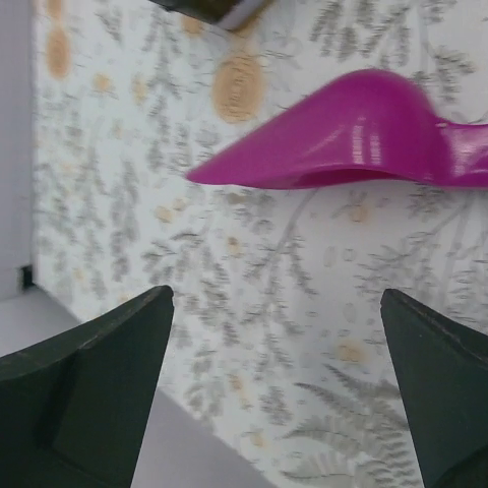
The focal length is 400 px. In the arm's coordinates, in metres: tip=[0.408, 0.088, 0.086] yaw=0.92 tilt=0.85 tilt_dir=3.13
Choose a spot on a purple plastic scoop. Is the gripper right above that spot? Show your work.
Purple plastic scoop: at (368, 126)
Going straight down, the gripper lands at: (356, 257)
Offset right in the picture ≈ 0.024 m
Offset up in the picture ≈ 0.061 m
Picture right, in the arm's axes = (cos(yaw), sin(yaw)) = (cos(0.92), sin(0.92)) = (0.606, 0.796)
Picture up, in the arm's axes = (-sin(yaw), cos(yaw)) = (-0.796, 0.606)
Move = offset right * picture right + offset up * picture up = 0.024 * (0.606, 0.796) + 0.061 * (-0.796, 0.606) = (-0.034, 0.056) m
Goal = tip + move = (0.408, 0.088) + (-0.034, 0.056) = (0.374, 0.144) m
Length of the move = sqrt((-0.034)^2 + 0.056^2) = 0.066 m
Lined up (within 0.02 m)? 0.066 >= 0.02, so no
